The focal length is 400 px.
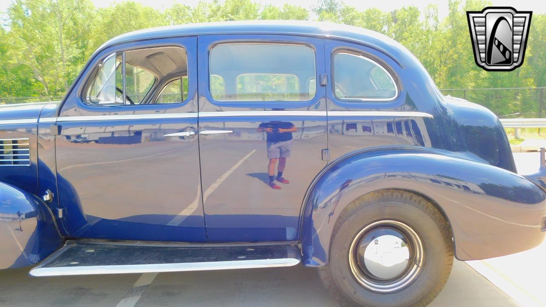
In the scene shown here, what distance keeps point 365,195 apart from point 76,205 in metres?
2.17

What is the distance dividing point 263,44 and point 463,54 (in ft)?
109

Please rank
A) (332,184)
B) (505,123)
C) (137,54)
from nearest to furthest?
1. (332,184)
2. (137,54)
3. (505,123)

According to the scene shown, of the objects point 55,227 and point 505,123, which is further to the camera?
point 505,123

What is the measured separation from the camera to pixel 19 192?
2807mm

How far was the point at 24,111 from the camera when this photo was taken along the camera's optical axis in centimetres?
316

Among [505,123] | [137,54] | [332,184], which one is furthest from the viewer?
[505,123]

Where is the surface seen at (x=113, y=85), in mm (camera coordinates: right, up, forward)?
(-1279, 541, 3184)

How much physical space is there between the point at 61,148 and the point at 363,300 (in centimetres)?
247

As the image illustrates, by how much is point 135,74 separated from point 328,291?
232cm

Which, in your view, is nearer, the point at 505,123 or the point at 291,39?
the point at 291,39

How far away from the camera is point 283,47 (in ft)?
9.70

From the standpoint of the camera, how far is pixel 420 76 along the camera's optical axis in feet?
9.63

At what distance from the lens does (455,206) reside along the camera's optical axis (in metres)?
2.65

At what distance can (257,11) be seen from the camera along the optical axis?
147ft

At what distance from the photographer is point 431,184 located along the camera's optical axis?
2.62 metres

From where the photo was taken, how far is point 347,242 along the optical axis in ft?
8.98

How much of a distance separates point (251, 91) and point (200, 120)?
436 millimetres

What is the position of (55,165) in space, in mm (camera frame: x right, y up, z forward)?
(-1652, -92, 3016)

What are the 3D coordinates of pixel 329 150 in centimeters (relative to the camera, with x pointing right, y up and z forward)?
(40, 2, 283)

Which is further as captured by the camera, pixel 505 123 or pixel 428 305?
pixel 505 123

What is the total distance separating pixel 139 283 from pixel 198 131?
1.45 m

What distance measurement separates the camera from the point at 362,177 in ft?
8.64
